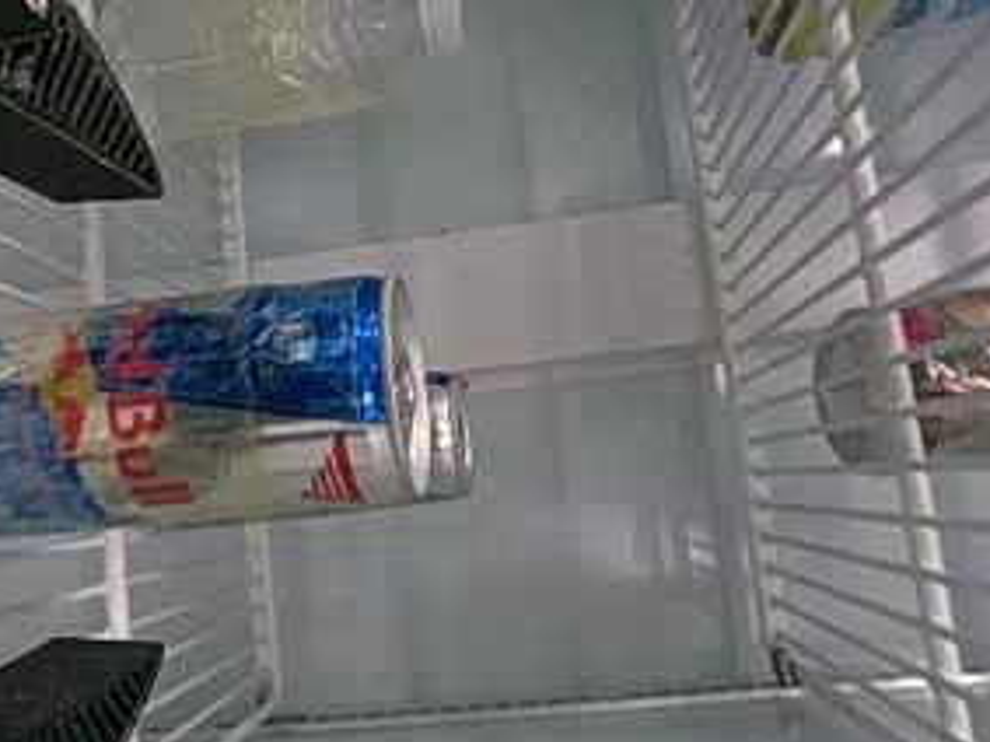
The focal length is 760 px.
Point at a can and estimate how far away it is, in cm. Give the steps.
Location: (218, 407)
Endpoints: (108, 309), (130, 522)
Size in the image = sqrt((130 - 108)^2 + (522 - 309)^2) = 214 px
Actual size ≈ 4.7 cm
Depth = focal length * actual size / size in the image = 760 * 4.7 / 214 = 16.7 cm
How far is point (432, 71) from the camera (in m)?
0.479
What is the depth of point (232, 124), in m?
0.339
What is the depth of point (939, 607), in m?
0.237
